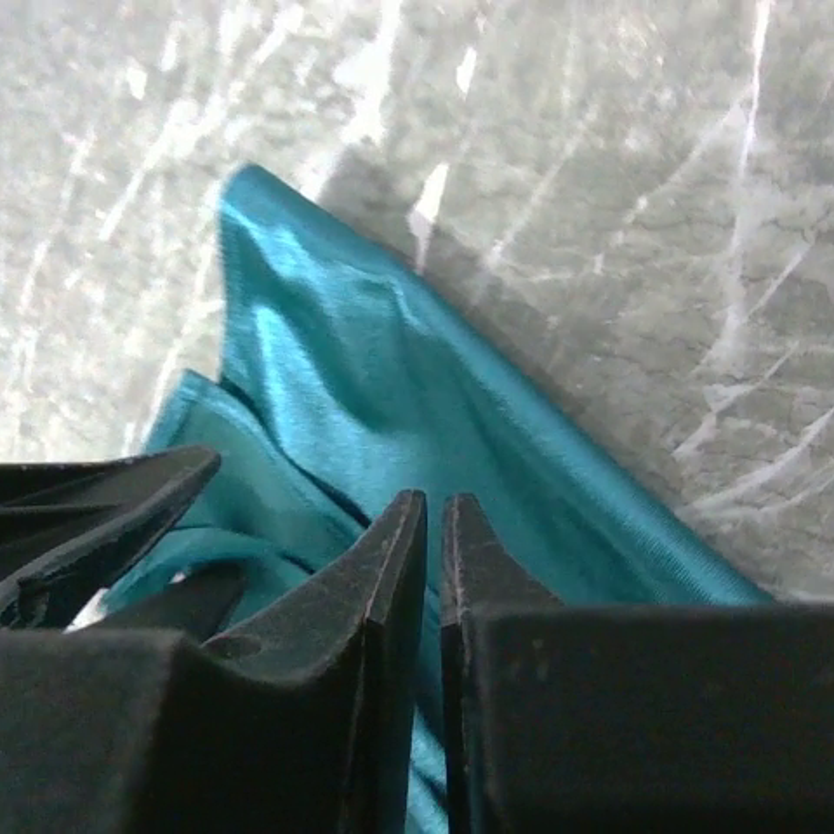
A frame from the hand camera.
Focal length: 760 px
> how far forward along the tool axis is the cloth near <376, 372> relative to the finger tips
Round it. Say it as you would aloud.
six centimetres
